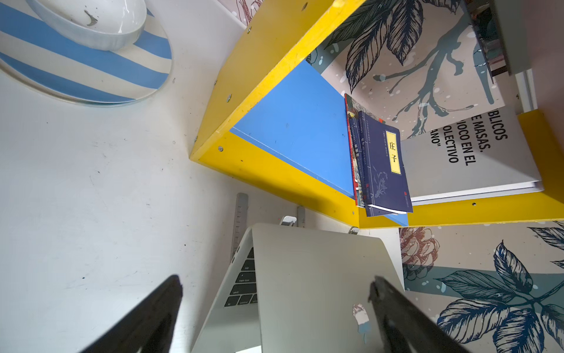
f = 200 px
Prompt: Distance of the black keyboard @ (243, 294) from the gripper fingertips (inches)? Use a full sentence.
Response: Right now, the black keyboard @ (243, 294) is 8.0 inches from the gripper tips.

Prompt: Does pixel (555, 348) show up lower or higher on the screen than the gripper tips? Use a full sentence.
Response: In the image, pixel (555, 348) appears lower than the gripper tips.

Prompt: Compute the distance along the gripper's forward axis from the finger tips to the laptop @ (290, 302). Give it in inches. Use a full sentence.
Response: The laptop @ (290, 302) lies ahead of the gripper tips, along the gripper axis, by 2.4 inches.

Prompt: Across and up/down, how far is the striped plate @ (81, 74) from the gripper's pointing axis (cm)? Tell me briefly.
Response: The gripper should go 26.4 centimetres left and 7.8 centimetres up.

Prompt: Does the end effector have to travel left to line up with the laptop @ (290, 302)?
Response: no

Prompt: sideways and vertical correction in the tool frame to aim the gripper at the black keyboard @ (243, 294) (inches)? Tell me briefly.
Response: Go 1.8 inches left and 6.6 inches down.

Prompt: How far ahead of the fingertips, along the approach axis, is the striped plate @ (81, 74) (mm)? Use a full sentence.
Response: The axial distance from the jaws to the striped plate @ (81, 74) is 229 millimetres.

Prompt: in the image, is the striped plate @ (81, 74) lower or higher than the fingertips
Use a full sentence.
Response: The striped plate @ (81, 74) is higher in the image.

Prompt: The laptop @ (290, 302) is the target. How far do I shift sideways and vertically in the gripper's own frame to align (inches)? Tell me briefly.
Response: It's 0.5 inches right and 4.4 inches down.

